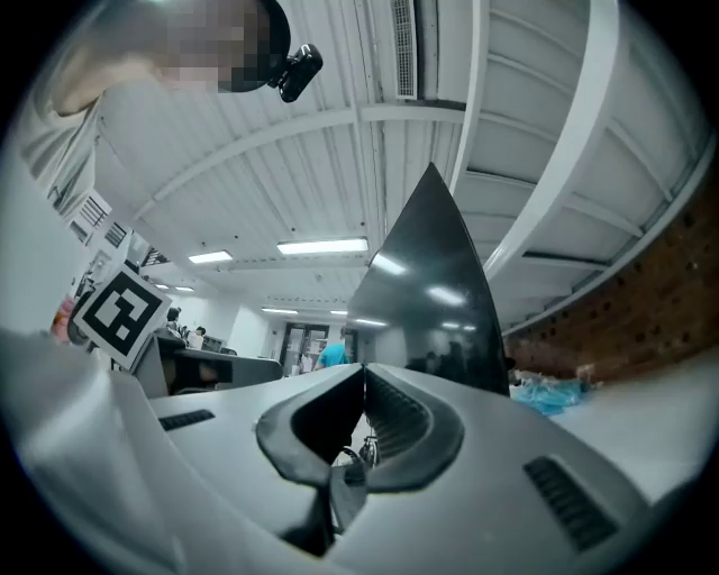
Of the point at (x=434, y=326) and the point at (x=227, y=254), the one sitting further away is the point at (x=227, y=254).
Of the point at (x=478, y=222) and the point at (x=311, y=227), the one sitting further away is the point at (x=311, y=227).
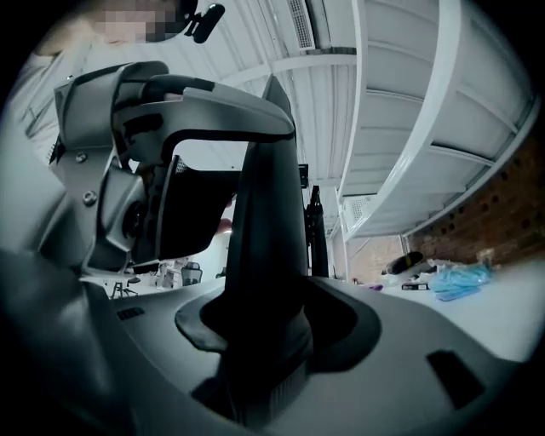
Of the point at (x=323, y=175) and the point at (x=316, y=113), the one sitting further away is the point at (x=323, y=175).
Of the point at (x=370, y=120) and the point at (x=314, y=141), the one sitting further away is the point at (x=314, y=141).
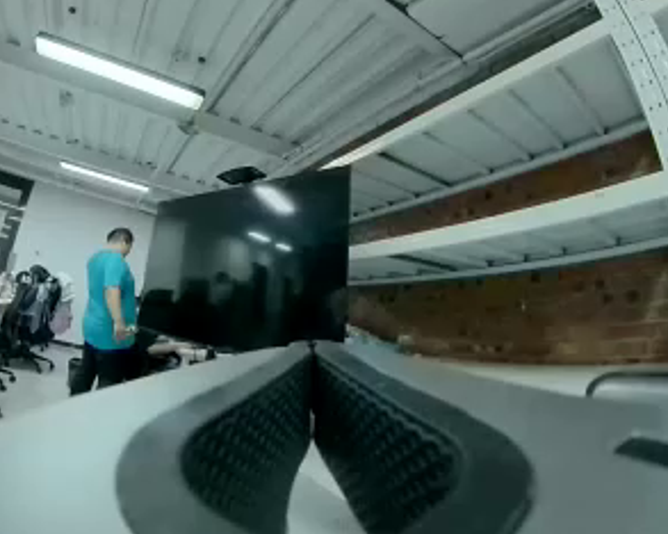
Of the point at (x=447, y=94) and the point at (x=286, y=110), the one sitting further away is the point at (x=286, y=110).
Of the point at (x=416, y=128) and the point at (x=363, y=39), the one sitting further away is the point at (x=363, y=39).
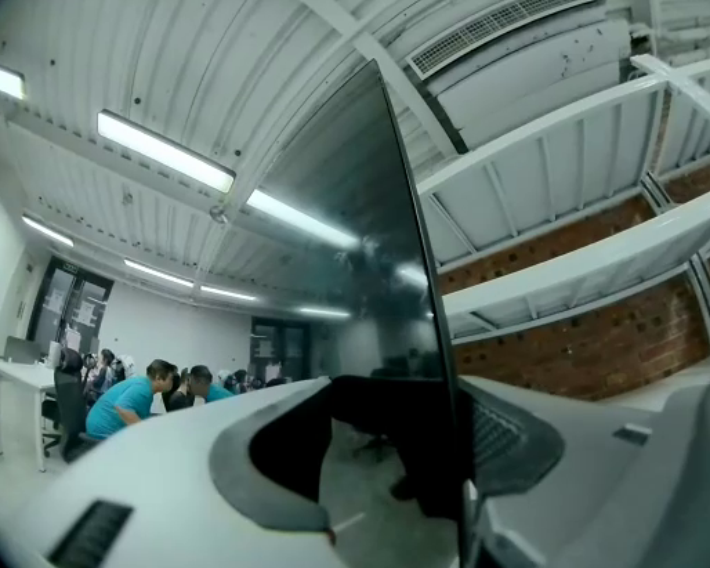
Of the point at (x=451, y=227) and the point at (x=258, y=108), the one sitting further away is the point at (x=258, y=108).
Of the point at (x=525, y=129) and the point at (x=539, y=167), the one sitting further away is the point at (x=539, y=167).
